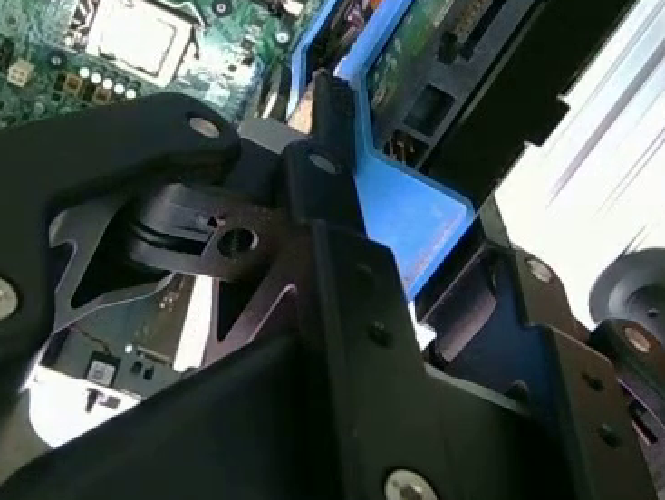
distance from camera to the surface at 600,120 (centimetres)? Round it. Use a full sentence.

The distance between the lens and the surface at 600,120 is 46 cm.

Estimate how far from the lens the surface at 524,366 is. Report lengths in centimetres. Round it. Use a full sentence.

The range from the camera to the surface at 524,366 is 10 cm.

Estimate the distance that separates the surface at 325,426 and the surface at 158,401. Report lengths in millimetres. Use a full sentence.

The straight-line distance between the surface at 325,426 and the surface at 158,401 is 16 mm.

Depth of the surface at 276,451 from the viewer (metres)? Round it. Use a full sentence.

The depth of the surface at 276,451 is 0.07 m.

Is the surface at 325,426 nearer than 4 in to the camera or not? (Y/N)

Y

